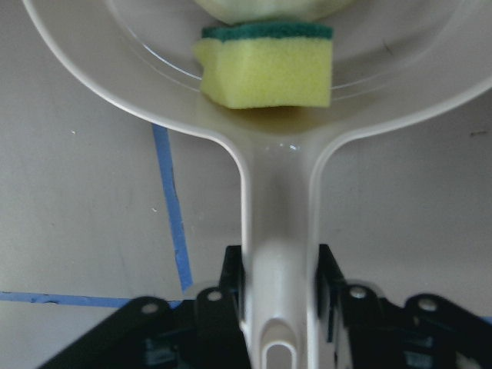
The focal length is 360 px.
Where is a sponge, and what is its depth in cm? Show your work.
Location: (265, 73)
Opposite edges: (263, 22), (265, 107)
Size in pixels = √((265 - 263)² + (107 - 22)²) = 85 px
Actual size ≈ 3.6 cm
Depth = focal length · actual size / size in pixels = 360 · 3.6 / 85 = 15.2 cm
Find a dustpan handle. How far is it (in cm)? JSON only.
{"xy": [277, 260], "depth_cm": 15.1}
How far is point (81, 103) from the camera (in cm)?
23.8
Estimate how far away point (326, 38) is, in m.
0.155
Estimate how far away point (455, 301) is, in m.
0.256
